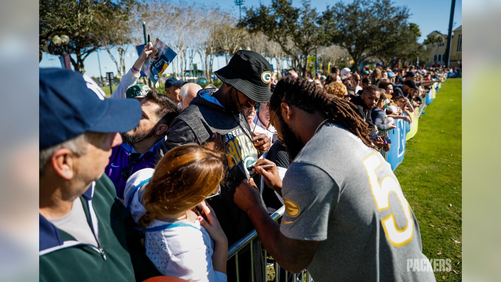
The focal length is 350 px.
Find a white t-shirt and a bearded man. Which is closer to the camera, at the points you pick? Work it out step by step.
White t-shirt: at (173, 241), depth ~ 108.7 cm
Bearded man: at (141, 139), depth ~ 172.8 cm
Compare the depths: 108.7 < 172.8
Closer to the camera: white t-shirt
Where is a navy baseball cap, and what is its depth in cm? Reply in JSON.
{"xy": [79, 107], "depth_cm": 80.2}
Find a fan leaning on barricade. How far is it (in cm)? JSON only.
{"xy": [233, 128], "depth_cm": 173.0}
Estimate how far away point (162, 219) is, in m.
1.108
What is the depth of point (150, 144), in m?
1.754
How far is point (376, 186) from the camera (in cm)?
121.1
